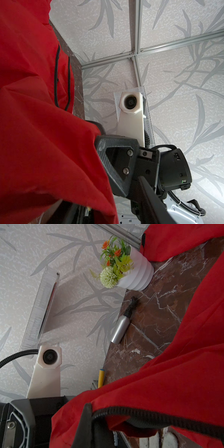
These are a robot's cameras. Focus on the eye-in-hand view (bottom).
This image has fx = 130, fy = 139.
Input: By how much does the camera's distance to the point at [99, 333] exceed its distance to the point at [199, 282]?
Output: 14 inches
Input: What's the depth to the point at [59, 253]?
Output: 22 inches
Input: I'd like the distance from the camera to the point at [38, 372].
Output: 7 inches
